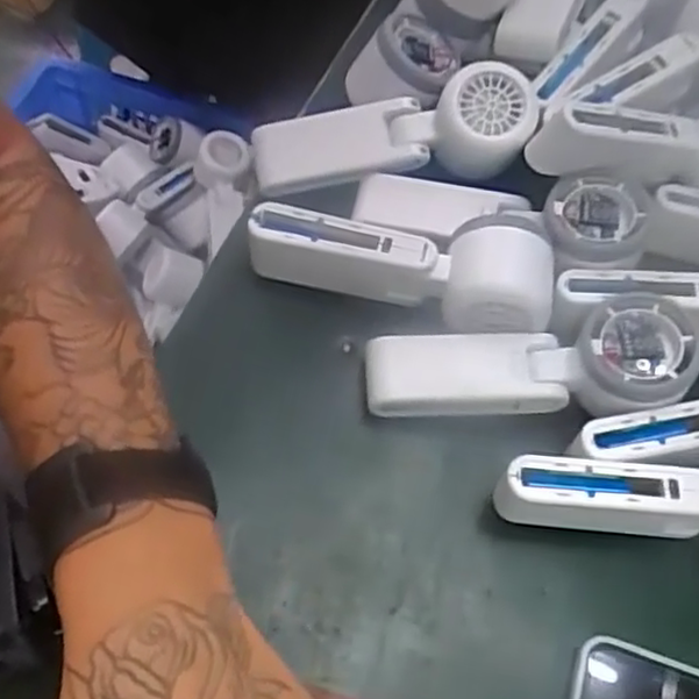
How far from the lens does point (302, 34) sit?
0.802m

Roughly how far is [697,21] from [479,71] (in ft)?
0.422

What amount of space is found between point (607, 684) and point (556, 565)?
56 mm

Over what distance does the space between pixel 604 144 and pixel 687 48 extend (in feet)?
0.291

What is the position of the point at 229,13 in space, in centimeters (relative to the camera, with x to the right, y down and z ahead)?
(-12.9, -36.2, 82.1)

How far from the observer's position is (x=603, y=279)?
1.375ft

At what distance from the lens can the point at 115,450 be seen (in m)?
0.277

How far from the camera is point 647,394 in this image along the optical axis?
0.378 m

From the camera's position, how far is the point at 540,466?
368 mm

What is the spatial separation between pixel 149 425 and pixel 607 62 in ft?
1.130

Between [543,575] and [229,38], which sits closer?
[543,575]

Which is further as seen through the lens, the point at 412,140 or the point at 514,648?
the point at 412,140

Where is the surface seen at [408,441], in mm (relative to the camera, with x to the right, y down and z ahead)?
(31, 48, 403)

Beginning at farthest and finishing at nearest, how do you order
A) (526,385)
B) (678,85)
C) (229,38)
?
(229,38) → (678,85) → (526,385)

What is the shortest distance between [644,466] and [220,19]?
686 millimetres

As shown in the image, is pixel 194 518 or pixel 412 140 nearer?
pixel 194 518

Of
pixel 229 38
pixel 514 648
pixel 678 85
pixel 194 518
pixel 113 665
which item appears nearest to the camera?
pixel 113 665

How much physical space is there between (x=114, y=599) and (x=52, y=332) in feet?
0.375

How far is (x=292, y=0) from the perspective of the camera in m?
0.766

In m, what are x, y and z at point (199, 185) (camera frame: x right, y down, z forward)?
(-0.162, -0.177, 0.823)

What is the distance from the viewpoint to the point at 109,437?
11.01 inches

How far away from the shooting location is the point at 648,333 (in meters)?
0.390

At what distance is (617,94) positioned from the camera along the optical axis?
0.439 meters
